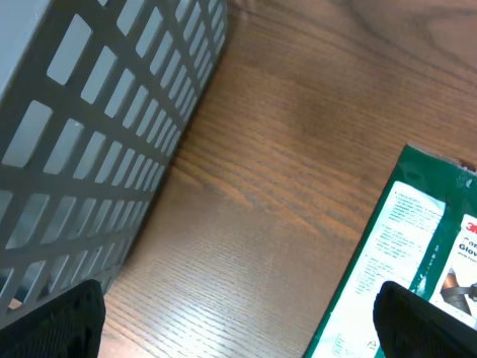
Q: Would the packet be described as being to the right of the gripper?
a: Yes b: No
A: a
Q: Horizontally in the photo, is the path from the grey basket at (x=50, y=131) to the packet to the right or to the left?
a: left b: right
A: b
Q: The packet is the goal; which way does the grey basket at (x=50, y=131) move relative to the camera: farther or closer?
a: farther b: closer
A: a
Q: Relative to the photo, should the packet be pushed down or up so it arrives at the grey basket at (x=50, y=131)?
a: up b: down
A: a
